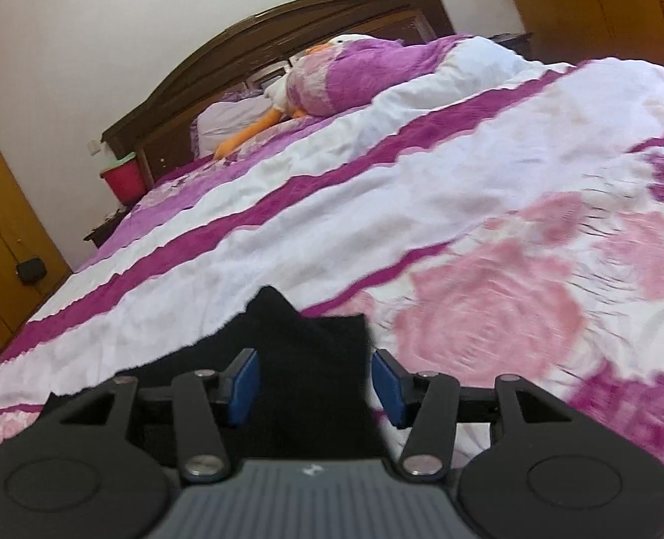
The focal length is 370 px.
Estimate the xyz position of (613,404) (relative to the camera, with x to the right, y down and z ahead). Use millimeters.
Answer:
(122, 58, 119)

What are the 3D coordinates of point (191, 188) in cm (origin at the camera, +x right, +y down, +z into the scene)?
(-50.8, -29.4, 126.8)

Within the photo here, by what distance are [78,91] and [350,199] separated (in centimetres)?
237.2

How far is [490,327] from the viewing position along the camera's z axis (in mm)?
188

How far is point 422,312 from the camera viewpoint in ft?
0.725

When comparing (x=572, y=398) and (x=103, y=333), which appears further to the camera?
(x=103, y=333)

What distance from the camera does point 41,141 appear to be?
1882 millimetres

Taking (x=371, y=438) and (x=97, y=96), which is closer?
(x=371, y=438)

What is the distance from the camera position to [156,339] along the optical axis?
1.145ft

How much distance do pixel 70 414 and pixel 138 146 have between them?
7.436ft

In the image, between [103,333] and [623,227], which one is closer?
[623,227]

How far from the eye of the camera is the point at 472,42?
0.665 m

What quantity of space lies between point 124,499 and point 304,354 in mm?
187

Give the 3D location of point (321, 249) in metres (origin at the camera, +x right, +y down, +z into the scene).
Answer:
(-0.009, -0.018, 0.330)

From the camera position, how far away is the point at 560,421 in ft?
0.222

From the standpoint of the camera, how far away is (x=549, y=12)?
136.6 cm

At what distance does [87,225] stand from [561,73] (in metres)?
2.731

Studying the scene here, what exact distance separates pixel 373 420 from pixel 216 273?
0.259m

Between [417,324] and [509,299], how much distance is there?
0.187ft

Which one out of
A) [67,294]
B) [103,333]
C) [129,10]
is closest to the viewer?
[103,333]

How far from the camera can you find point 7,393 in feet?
1.364

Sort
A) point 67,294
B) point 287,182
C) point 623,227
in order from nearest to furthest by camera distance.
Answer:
point 623,227 → point 287,182 → point 67,294

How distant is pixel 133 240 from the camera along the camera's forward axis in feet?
3.340
